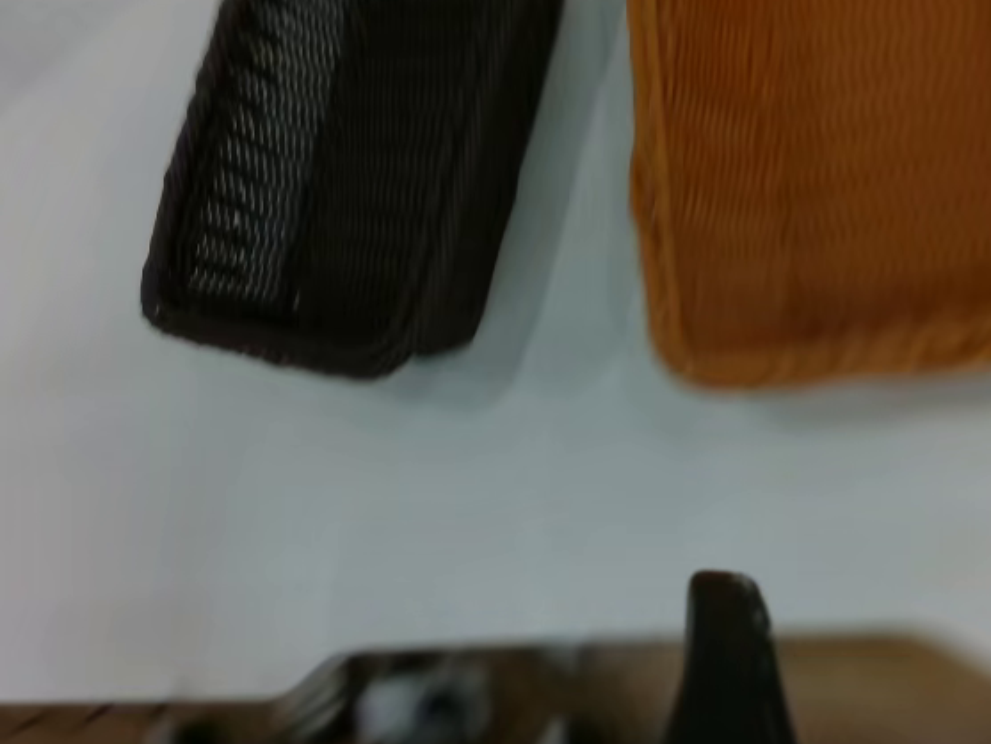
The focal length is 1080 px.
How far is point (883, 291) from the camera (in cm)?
48.3
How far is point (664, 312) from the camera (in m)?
0.45
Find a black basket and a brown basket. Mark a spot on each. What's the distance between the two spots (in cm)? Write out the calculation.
Black basket: at (356, 148), depth ≈ 66.9 cm
Brown basket: at (872, 130), depth ≈ 50.3 cm
Gap in the image plane ≈ 27.1 cm
Depth gap = 66.9 - 50.3 = 16.6 cm
Distance = sqrt(gap in the image plane^2 + depth gap^2) = sqrt(27.1^2 + 16.6^2) = 31.8 cm
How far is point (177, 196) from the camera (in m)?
0.60
